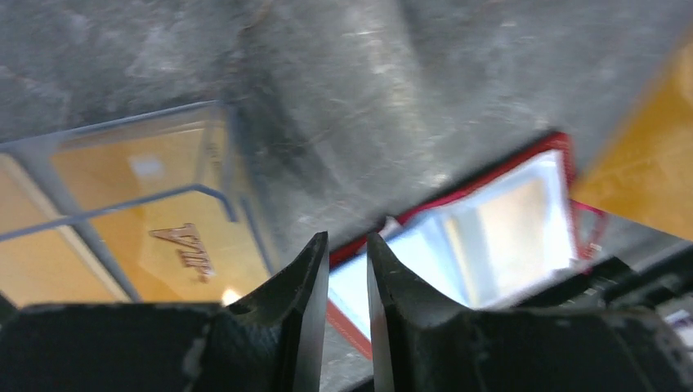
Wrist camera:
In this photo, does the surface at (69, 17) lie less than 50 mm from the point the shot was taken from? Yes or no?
no
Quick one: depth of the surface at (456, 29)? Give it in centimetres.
Maybe 13.5 cm.
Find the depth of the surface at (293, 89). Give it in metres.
Estimated at 0.134 m.
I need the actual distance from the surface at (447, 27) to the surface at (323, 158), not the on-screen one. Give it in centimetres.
roughly 7.1 cm
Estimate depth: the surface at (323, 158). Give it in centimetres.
15.3 cm, roughly.
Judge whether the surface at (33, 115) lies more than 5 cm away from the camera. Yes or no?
yes
